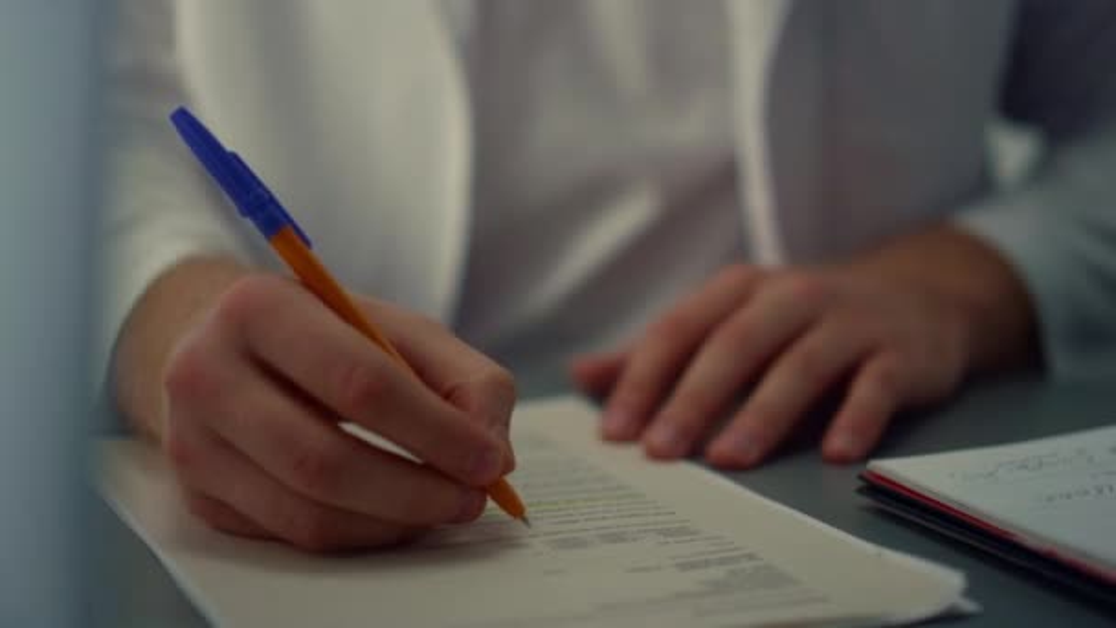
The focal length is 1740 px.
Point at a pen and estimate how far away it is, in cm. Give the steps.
Location: (296, 250)
Edge pixels: (175, 111), (527, 522)
Apparent span = sqrt((527 - 175)^2 + (522 - 111)^2) = 541 px
Physical span ≈ 14.1 cm
Distance = focal length * physical span / apparent span = 1740 * 14.1 / 541 = 45.3 cm
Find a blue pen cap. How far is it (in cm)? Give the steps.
Location: (235, 177)
Edge pixels: (173, 112), (307, 245)
Apparent span = sqrt((307 - 173)^2 + (245 - 112)^2) = 189 px
Physical span ≈ 4.9 cm
Distance = focal length * physical span / apparent span = 1740 * 4.9 / 189 = 45.1 cm
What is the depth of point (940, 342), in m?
0.670
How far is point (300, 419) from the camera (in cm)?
44.4
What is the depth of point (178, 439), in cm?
46.4
